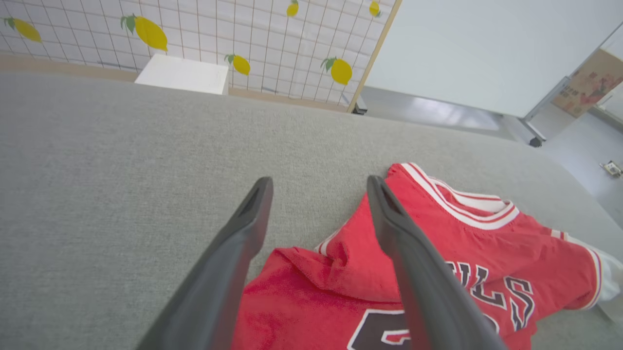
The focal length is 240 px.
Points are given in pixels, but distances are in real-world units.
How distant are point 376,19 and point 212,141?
0.684 meters

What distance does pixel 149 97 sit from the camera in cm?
28.0

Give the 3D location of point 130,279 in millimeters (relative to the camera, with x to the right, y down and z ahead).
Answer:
(-121, 77, 152)

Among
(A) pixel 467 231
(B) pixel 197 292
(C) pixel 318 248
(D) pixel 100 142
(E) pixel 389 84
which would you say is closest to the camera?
(B) pixel 197 292

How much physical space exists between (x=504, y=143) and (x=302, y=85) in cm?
61.3

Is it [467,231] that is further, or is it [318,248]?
[467,231]

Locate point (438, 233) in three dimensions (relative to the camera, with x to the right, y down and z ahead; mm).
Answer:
(124, 67, 229)

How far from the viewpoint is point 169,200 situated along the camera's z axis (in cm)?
19.5

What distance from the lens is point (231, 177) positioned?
0.744 ft

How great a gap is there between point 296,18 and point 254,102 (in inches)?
18.90

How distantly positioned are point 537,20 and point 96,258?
150.6 centimetres

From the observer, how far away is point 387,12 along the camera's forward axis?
696mm

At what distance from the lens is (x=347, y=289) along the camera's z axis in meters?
0.155

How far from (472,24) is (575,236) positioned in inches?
37.31

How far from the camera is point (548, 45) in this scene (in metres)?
1.038

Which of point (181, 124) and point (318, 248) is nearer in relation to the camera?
point (318, 248)

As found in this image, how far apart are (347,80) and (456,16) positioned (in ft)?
1.687

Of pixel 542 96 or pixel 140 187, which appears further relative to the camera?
pixel 542 96

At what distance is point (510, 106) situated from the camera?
1.301 m

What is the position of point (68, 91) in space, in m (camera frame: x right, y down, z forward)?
(-0.274, -0.082, 0.253)

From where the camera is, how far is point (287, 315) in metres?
0.149

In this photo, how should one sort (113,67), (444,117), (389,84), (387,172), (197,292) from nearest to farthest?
(197,292) → (387,172) → (113,67) → (389,84) → (444,117)

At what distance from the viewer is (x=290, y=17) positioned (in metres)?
0.674
